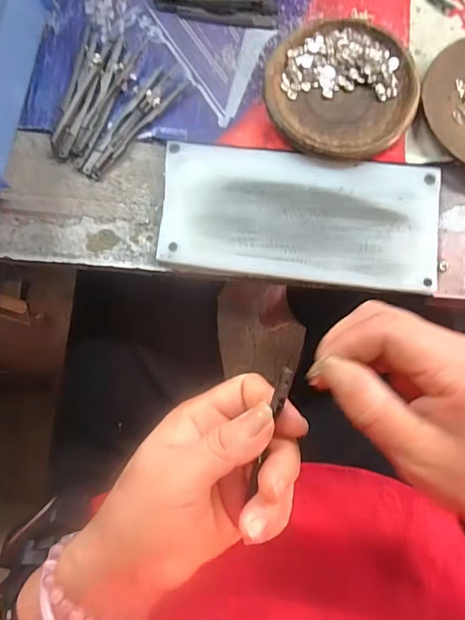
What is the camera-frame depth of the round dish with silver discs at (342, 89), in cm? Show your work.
Edges: (263, 89), (420, 89)
True size parallel to the image plane: about 11.8 cm
Size in the image = 420 - 263 = 157 px
Focal length: about 440 px
Distance from the camera = focal length * true size / size in the image = 440 * 11.8 / 157 = 33.1 cm
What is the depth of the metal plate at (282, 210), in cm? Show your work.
Edges: (163, 204), (438, 230)
True size parallel to the image plane: about 19.8 cm
Size in the image = sqrt((438 - 163)^2 + (230 - 204)^2) = 276 px
Distance from the camera = focal length * true size / size in the image = 440 * 19.8 / 276 = 31.6 cm
